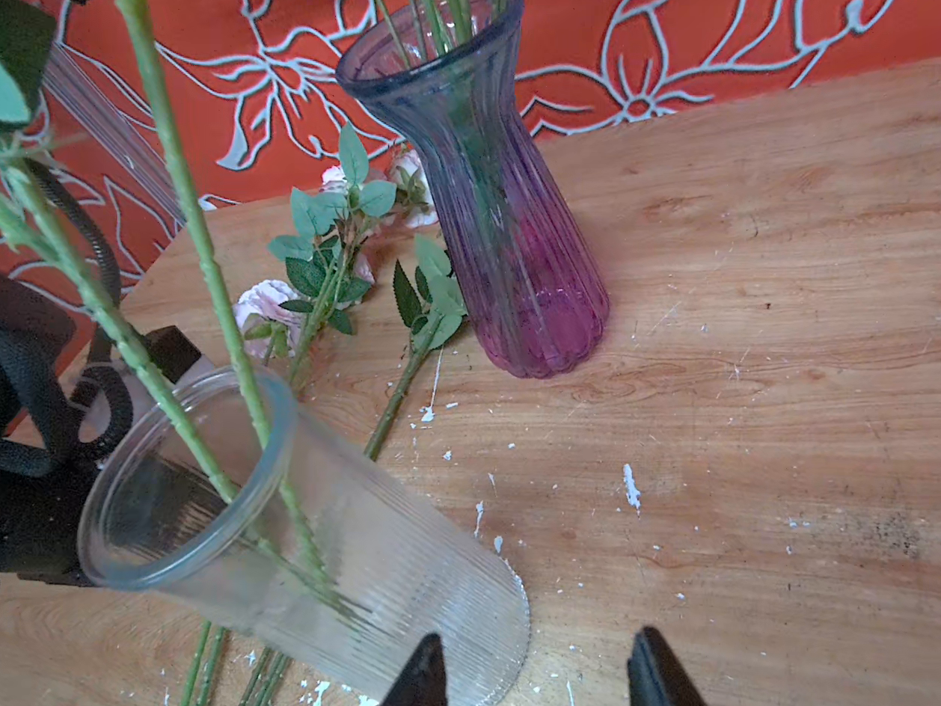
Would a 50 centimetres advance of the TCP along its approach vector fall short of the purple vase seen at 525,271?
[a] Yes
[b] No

[b]

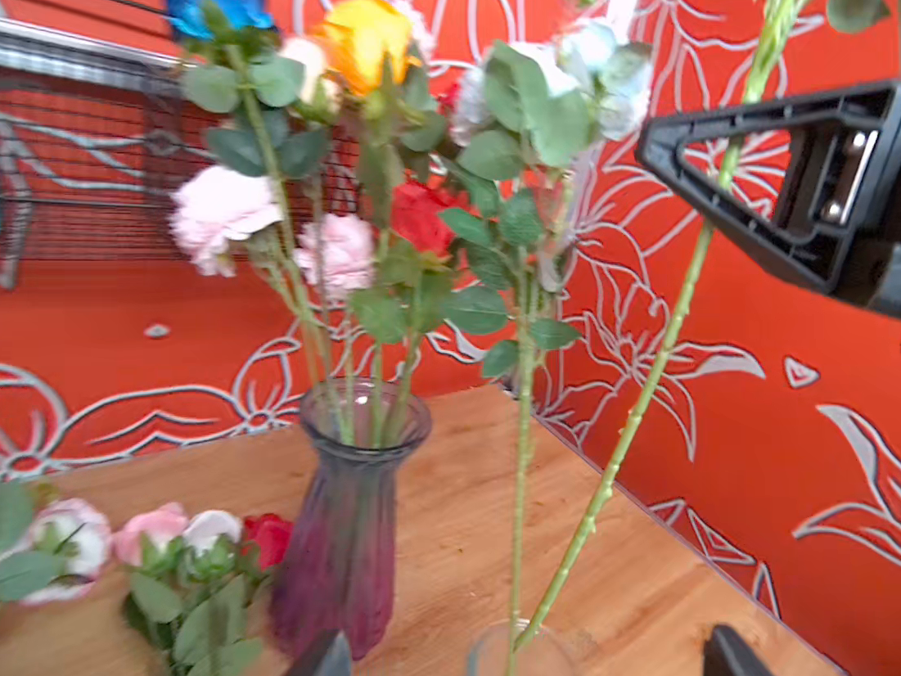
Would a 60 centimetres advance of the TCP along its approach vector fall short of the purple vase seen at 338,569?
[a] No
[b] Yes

[a]

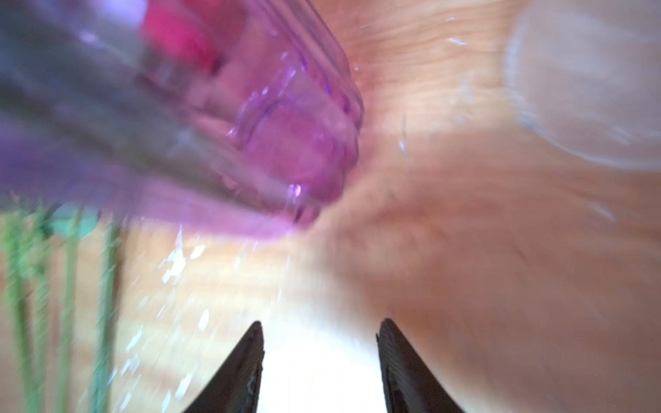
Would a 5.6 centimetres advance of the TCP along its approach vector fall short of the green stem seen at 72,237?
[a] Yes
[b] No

[a]

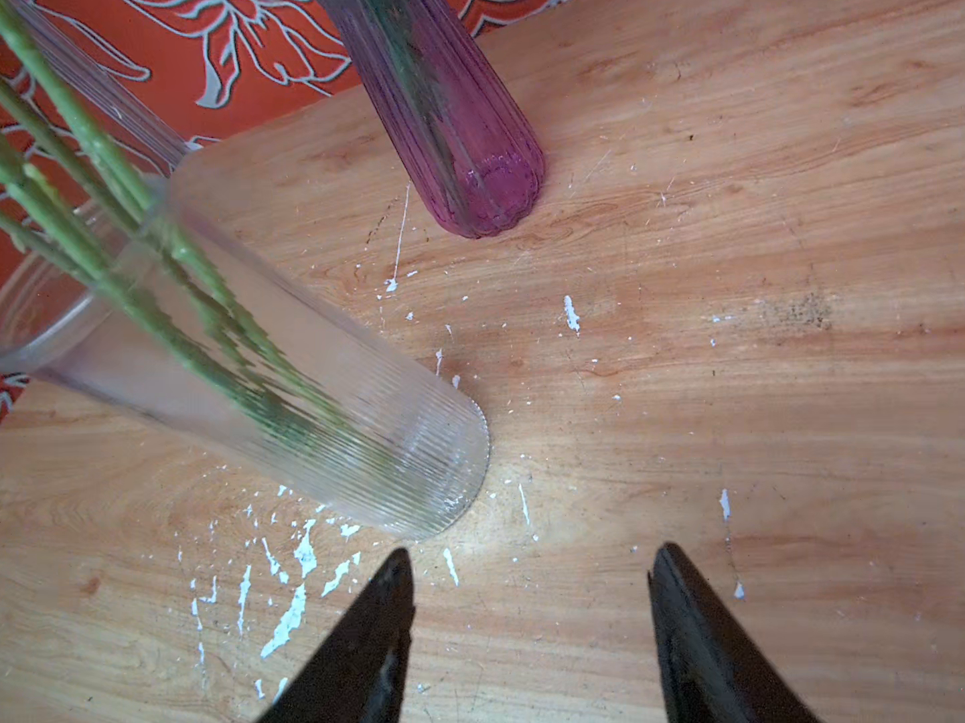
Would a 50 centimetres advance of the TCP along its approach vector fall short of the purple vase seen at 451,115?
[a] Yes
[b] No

[b]

